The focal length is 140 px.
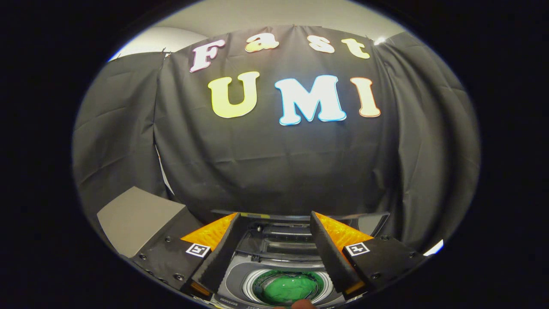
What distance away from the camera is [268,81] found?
2.130 ft

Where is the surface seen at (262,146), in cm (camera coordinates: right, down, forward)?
(-8.5, -6.6, 72.5)

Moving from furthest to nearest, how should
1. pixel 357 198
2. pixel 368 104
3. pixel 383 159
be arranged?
pixel 357 198
pixel 383 159
pixel 368 104

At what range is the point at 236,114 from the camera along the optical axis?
706 mm

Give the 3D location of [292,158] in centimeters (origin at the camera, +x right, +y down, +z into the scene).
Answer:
(7.4, 0.7, 72.0)

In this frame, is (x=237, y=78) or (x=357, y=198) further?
(x=357, y=198)

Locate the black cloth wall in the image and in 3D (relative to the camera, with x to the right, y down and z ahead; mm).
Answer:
(274, 163), at (-20, 38, 736)

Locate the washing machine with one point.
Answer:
(233, 279)

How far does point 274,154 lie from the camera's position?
727mm

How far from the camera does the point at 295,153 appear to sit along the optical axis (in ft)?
2.343

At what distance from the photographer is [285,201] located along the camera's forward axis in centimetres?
78.2

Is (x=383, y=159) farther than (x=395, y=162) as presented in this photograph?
Yes

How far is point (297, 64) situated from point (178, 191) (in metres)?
1.211

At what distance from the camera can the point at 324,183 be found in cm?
74.0

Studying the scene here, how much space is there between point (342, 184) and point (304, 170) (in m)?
0.265

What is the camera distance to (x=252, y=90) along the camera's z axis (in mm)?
670

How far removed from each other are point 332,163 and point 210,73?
0.969 m

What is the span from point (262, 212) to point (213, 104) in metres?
0.814

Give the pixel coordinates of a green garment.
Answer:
[285, 288]

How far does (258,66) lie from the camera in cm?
62.9

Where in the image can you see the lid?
[296,216]
